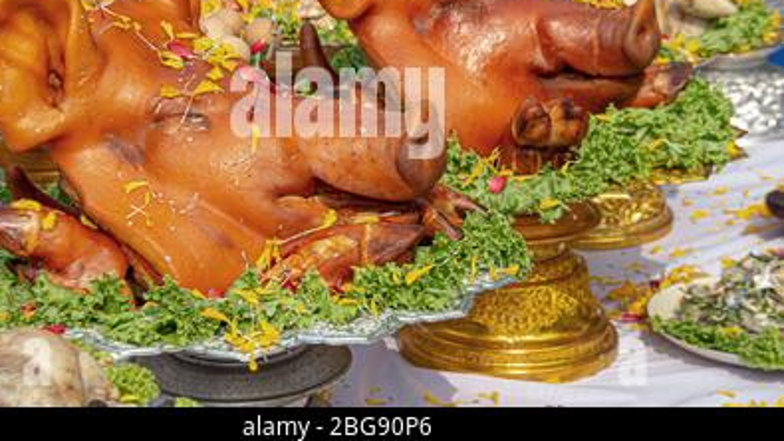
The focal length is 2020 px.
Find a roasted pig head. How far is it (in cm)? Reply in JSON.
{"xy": [165, 132], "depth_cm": 151.7}
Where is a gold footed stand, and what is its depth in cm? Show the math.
Position in the image: (528, 316)
Opposite edges: (421, 366), (588, 283)
Apparent size = √((588 - 421)² + (366 - 283)²) = 186 px
Actual size ≈ 16.3 cm
Distance = focal length · actual size / apparent size = 2020 · 16.3 / 186 = 177.0 cm
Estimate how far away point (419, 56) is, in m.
1.715
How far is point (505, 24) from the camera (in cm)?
175.2
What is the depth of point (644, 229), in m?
2.043
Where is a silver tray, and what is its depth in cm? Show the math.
Position in the image: (304, 336)
Opposite edges: (66, 336), (515, 281)
Apparent size = √((515 - 66)² + (336 - 281)²) = 452 px
Actual size ≈ 31.7 cm
Distance = focal length · actual size / apparent size = 2020 · 31.7 / 452 = 141.7 cm
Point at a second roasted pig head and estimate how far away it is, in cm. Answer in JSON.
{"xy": [469, 8], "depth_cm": 175.1}
